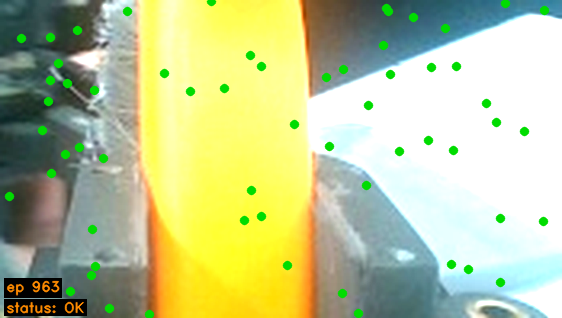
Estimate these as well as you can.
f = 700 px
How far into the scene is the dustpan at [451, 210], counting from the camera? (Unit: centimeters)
38.9
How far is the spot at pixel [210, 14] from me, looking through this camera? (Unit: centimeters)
8.0
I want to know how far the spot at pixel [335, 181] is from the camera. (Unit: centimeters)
9.5
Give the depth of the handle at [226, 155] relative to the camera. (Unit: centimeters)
7.9
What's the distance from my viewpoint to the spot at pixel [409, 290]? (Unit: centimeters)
7.7
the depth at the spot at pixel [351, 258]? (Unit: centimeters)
7.9
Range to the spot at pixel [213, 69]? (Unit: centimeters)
8.0
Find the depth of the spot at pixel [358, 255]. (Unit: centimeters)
7.7
